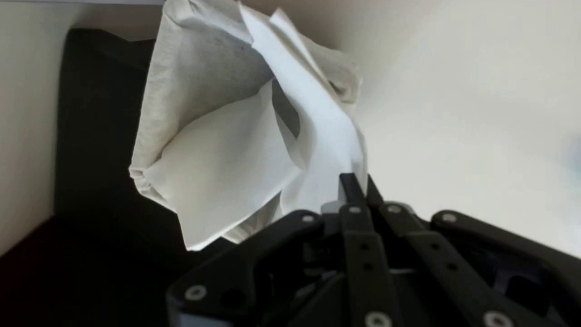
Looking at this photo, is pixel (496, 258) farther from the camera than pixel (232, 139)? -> nope
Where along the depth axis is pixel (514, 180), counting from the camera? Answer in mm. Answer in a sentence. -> The estimated depth of pixel (514, 180) from the camera is 311 mm.
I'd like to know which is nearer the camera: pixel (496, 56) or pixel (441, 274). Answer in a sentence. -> For pixel (496, 56) versus pixel (441, 274), closer to the camera is pixel (441, 274).
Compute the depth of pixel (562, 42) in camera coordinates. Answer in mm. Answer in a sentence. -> As far as I can tell, pixel (562, 42) is 257 mm from the camera.
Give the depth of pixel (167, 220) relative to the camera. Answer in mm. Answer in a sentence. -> The camera is separated from pixel (167, 220) by 783 mm.
